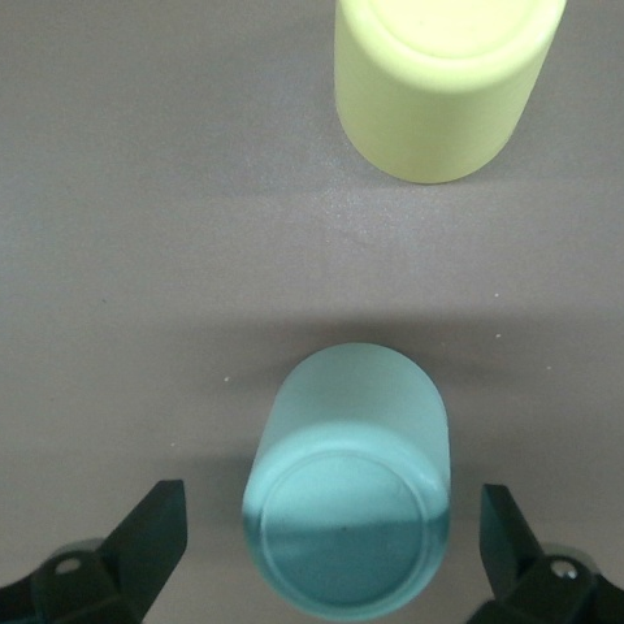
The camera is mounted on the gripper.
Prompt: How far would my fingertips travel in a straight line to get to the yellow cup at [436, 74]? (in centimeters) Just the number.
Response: 12.8

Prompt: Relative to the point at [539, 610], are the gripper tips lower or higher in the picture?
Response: higher

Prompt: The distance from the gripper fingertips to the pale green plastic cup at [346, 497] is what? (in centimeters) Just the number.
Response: 3.7

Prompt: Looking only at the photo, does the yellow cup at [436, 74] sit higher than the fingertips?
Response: yes

